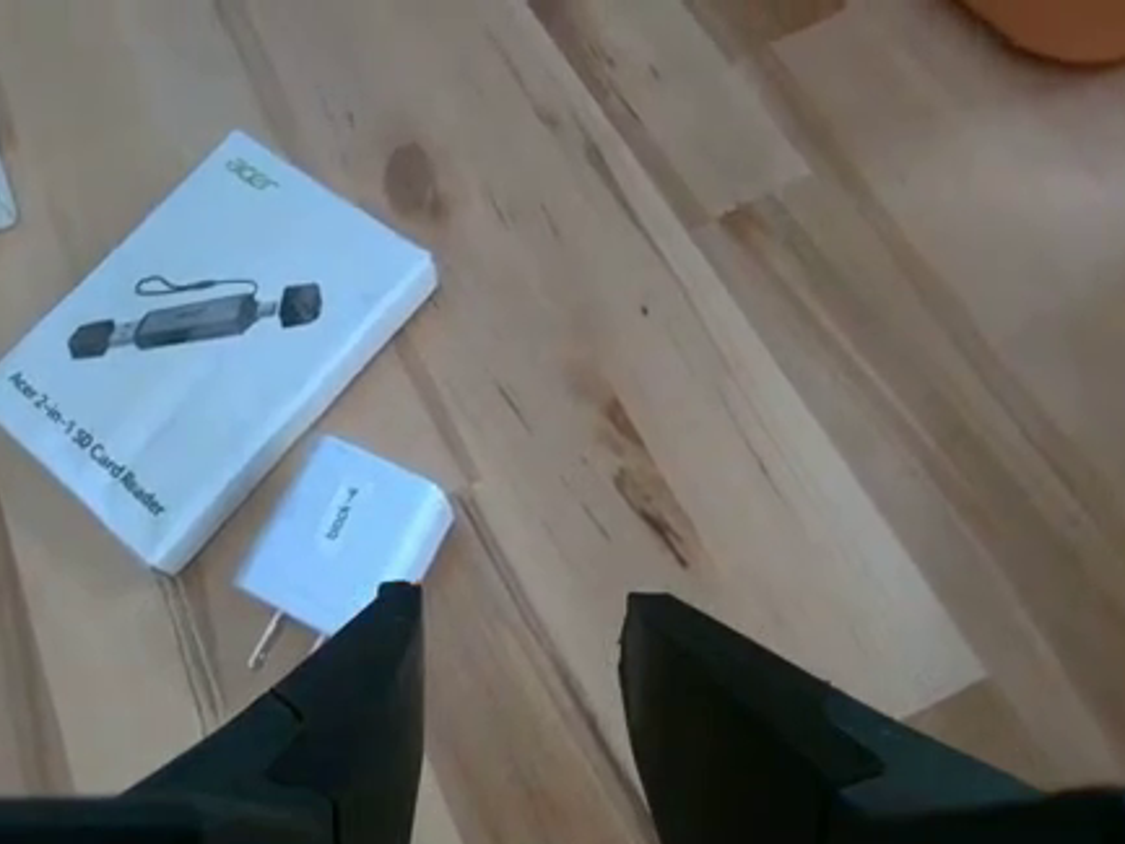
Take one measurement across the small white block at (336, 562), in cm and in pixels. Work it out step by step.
Physical size: about 4.5 cm
Edges: (301, 623), (396, 462)
Size in pixels = sqrt((396 - 301)^2 + (623 - 462)^2) = 187 px
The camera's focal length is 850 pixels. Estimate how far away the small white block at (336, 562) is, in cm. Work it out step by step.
Distance from the camera = focal length * physical size / size in pixels = 850 * 4.5 / 187 = 20.5 cm
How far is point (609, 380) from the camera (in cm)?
24.0
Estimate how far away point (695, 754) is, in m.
0.08
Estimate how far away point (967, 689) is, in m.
0.20
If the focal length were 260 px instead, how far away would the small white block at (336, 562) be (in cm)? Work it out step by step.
Distance from the camera = focal length * physical size / size in pixels = 260 * 4.5 / 187 = 6.3 cm
